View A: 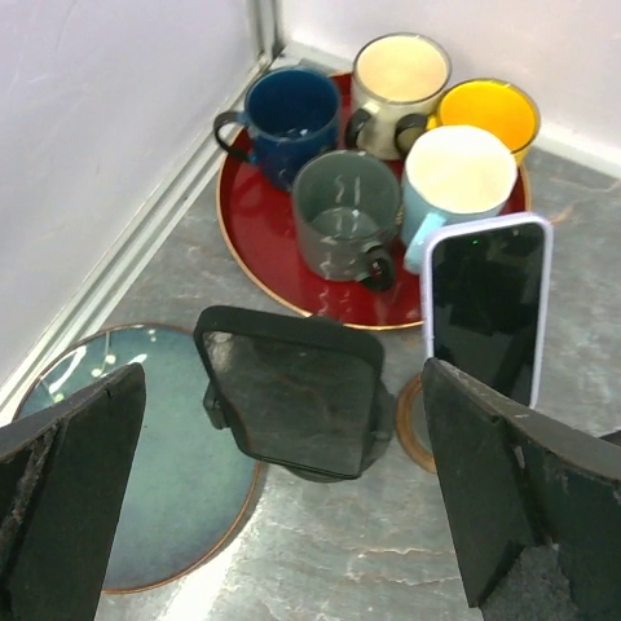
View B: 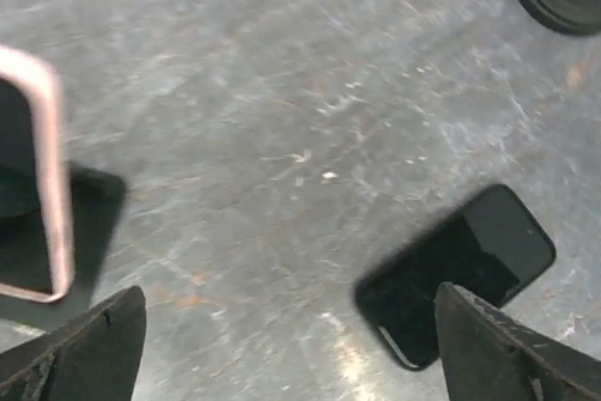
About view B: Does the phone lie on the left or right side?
right
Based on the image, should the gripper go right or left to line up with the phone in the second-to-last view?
right
